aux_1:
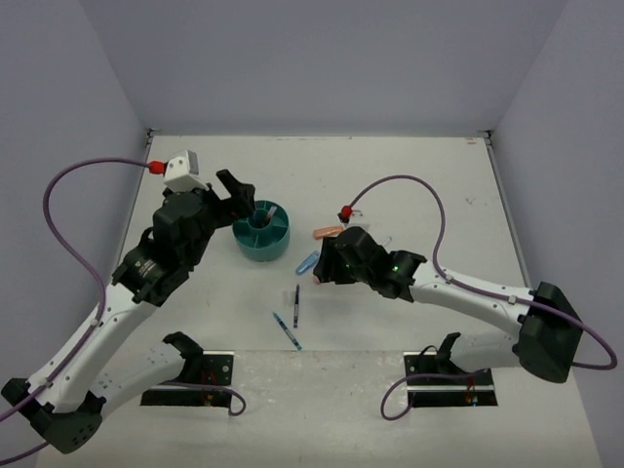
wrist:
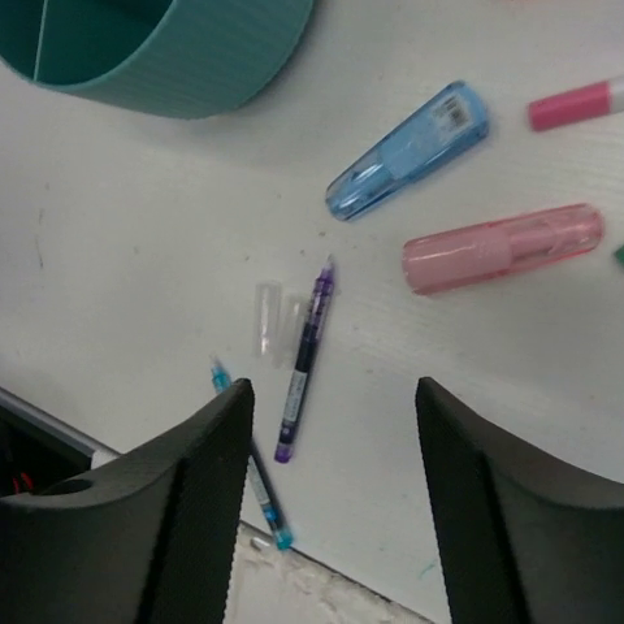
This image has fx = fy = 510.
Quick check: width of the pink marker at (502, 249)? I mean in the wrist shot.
2.4cm.
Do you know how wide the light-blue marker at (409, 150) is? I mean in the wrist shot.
2.5cm.
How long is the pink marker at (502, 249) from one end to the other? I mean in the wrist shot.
8.6cm.
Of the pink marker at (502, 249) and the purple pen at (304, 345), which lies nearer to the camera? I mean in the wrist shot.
The pink marker.
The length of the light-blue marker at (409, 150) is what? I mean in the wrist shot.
8.4cm.
